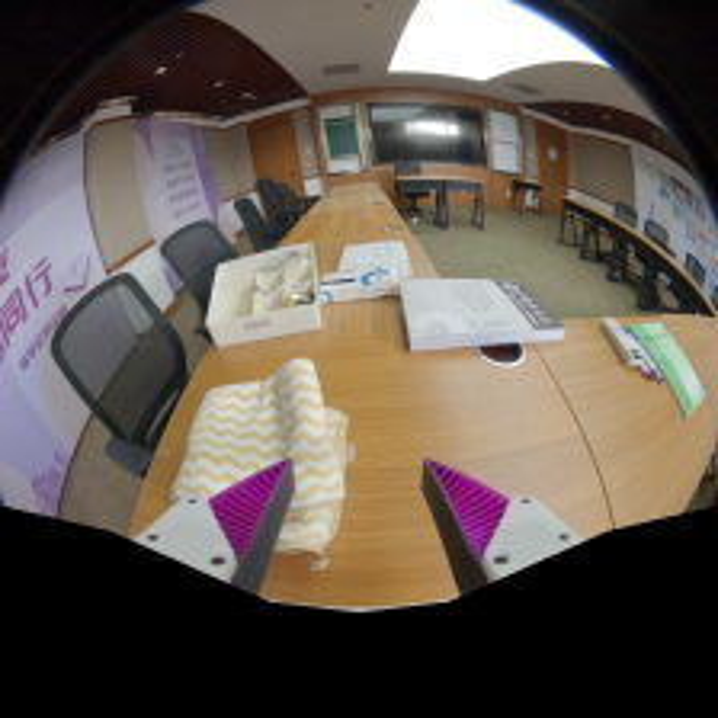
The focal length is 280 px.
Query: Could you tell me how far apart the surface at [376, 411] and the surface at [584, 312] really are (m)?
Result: ~2.383 m.
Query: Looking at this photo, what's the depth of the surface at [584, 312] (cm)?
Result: ~175.0 cm.
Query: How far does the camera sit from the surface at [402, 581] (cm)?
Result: ~18.7 cm.
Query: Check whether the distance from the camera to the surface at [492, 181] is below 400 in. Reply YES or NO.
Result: YES.
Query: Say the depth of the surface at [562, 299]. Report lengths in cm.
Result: ~190.8 cm.
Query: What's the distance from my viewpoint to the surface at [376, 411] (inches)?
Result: ~13.6 in.
